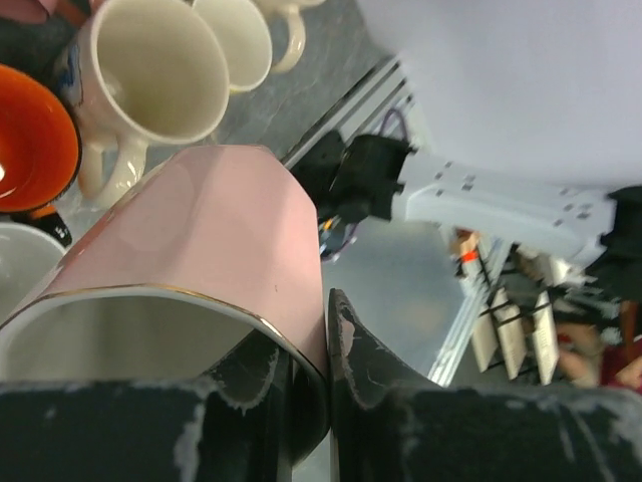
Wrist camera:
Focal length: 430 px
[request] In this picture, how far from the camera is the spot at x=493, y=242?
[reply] About 99.9 cm
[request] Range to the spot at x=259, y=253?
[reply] About 11.4 cm
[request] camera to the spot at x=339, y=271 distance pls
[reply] About 61.3 cm
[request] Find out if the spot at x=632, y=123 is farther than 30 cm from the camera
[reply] Yes
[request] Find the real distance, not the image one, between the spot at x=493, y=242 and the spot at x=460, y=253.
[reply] About 17.3 cm
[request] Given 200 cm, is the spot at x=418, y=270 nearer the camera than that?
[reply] Yes
